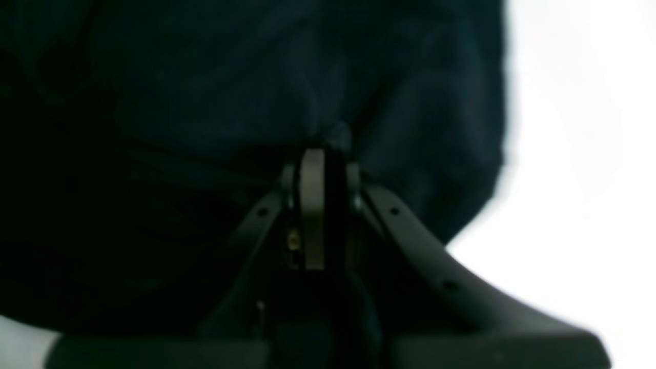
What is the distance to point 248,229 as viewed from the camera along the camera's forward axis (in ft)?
0.250

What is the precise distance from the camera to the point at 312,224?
9.9 centimetres

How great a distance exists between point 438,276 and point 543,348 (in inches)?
0.88

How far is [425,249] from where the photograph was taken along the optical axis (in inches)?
2.62

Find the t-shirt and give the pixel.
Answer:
[205, 103]

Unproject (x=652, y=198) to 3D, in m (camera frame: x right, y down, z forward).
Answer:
(0.233, 0.010, 0.197)

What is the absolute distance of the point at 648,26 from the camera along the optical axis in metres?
0.200

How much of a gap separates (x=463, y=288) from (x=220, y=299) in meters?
0.047

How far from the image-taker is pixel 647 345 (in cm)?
19.7

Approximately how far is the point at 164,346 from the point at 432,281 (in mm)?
47

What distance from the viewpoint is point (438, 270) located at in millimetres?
60

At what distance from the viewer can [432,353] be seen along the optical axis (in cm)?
3.6

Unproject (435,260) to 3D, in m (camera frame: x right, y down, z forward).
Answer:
(0.024, 0.017, 0.063)

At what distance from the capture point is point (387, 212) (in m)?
0.081
